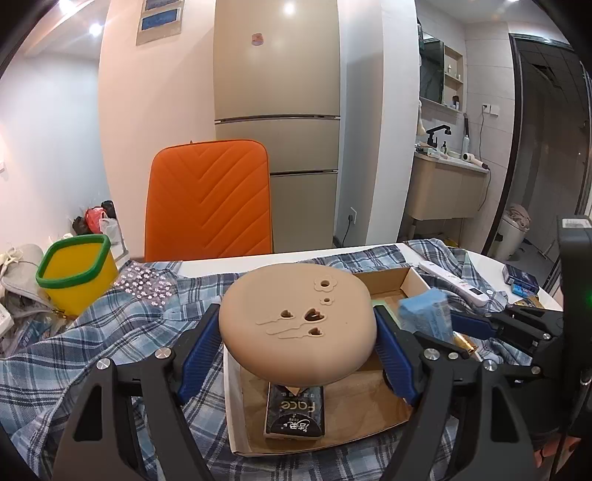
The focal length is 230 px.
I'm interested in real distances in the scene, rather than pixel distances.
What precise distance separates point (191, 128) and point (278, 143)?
0.71 m

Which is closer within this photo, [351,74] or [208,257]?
[208,257]

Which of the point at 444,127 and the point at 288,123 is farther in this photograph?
the point at 444,127

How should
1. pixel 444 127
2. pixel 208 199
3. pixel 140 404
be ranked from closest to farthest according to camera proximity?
pixel 140 404
pixel 208 199
pixel 444 127

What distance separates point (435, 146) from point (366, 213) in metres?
0.92

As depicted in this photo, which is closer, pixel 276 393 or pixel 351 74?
pixel 276 393

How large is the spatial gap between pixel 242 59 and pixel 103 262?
85.2cm

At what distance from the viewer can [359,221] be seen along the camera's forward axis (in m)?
1.37

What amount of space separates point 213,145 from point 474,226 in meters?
2.07

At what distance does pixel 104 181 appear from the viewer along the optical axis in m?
2.12

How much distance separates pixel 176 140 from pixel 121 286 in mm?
1271

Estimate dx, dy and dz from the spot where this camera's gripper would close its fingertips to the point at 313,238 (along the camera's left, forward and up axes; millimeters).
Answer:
(-89, 999, 75)

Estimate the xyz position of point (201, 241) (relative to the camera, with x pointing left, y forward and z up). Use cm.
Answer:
(24.1, 54.9, 1.5)

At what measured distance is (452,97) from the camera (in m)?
1.24

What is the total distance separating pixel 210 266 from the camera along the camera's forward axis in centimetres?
35.8

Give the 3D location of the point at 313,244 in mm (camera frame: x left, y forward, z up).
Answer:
(-90, 1145, 15)

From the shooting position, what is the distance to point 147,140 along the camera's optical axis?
1.10m

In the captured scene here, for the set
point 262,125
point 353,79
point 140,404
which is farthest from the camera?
point 353,79

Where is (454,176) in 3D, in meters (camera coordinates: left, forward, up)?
(-1.026, 1.147, 0.455)

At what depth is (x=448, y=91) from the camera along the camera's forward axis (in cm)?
120.7

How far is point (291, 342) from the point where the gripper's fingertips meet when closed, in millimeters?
45

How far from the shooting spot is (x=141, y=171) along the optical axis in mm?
1203

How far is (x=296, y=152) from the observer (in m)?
0.89

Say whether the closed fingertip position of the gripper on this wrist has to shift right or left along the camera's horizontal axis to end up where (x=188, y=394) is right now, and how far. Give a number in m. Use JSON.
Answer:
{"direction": "left", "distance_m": 0.038}

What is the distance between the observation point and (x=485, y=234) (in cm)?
143.0

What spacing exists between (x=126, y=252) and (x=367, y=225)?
1.97 m

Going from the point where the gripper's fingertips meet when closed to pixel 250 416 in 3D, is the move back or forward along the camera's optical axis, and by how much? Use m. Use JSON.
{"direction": "forward", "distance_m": 0.030}
